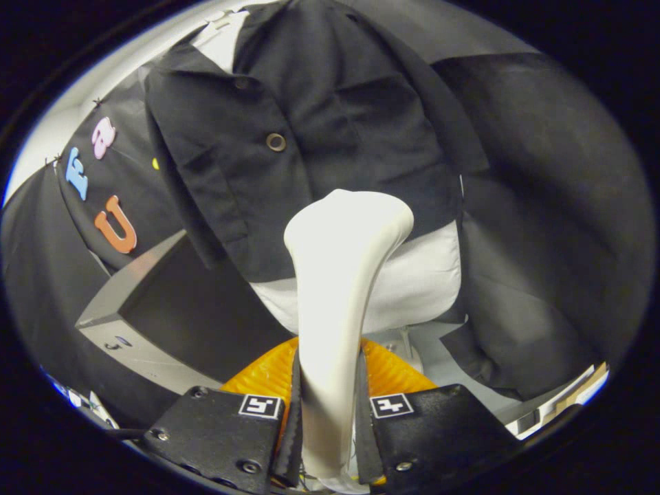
[INFO] garment steamer position in the image: [339, 289]
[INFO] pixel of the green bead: Green bead not found
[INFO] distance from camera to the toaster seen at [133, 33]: Can't see any toaster
